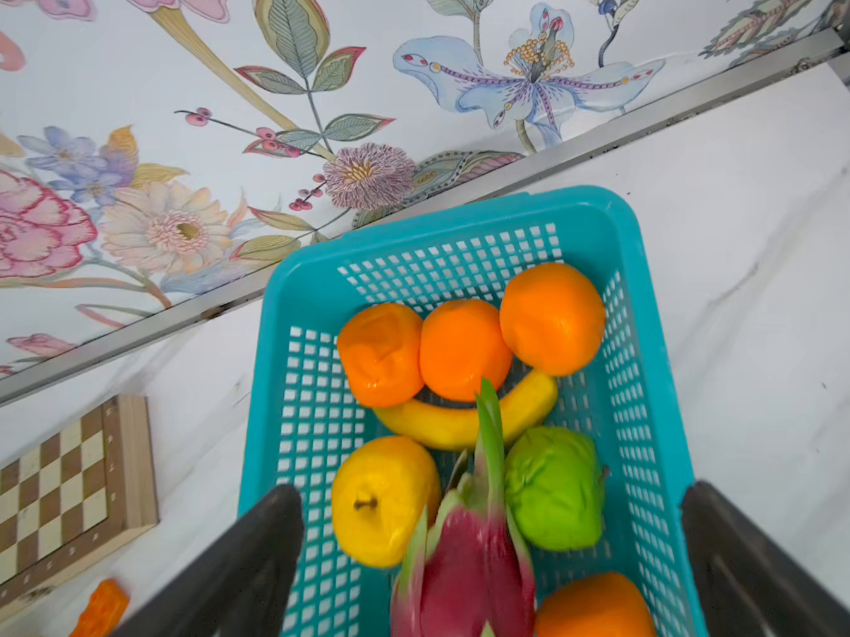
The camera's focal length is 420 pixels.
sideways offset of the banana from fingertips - left by 3.4 cm
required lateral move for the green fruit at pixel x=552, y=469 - right
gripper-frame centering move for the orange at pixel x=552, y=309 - right by 4.4 cm, down by 5.9 cm
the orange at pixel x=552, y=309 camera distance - 27.6 cm
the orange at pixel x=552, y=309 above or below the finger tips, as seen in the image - above
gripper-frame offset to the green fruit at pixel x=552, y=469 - right by 4.1 cm, down by 13.1 cm, forward by 11.6 cm
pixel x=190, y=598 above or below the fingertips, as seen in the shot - below
